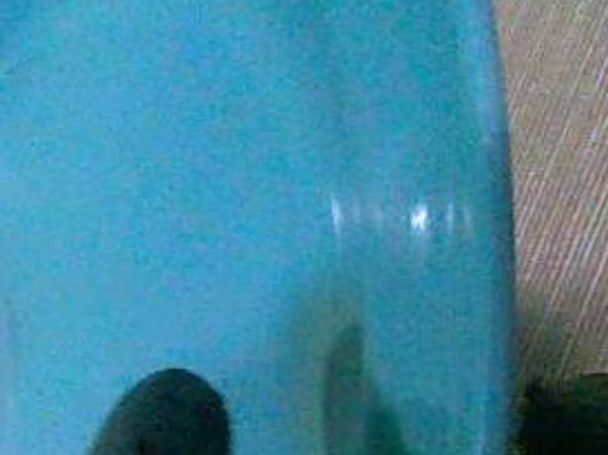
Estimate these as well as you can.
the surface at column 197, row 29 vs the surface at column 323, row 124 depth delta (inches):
1
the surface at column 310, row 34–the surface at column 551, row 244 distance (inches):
2
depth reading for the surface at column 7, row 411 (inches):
7
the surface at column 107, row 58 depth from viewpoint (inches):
6
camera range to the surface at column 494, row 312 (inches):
3
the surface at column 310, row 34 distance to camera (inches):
5
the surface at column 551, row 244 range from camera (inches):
5
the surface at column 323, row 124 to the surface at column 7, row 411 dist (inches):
4
